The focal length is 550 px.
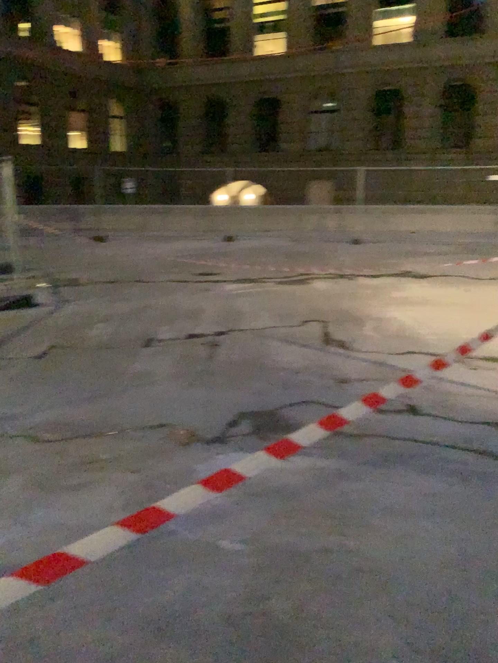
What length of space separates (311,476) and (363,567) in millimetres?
758

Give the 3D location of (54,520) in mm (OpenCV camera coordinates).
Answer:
(-950, 965, 2703)

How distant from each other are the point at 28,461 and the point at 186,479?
995 mm

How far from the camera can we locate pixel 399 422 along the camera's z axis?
3.69m

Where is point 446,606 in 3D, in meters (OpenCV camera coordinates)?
(0.76, 1.08, 2.12)

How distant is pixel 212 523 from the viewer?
270 centimetres

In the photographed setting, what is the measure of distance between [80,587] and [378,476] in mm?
1642

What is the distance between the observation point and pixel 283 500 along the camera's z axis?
2.85 m

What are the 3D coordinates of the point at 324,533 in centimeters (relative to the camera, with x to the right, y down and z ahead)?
(36, 98, 258)

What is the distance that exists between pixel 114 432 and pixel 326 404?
1.57 m

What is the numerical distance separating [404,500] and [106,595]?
1523 mm

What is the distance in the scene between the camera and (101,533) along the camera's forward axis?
1.04 meters

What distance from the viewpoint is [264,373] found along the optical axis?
4.75 metres

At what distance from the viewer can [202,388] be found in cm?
442

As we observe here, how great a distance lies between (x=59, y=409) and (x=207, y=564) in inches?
83.4

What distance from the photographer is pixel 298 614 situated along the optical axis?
6.87 ft

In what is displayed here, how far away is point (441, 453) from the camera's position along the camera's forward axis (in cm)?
331

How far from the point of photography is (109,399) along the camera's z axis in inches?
167
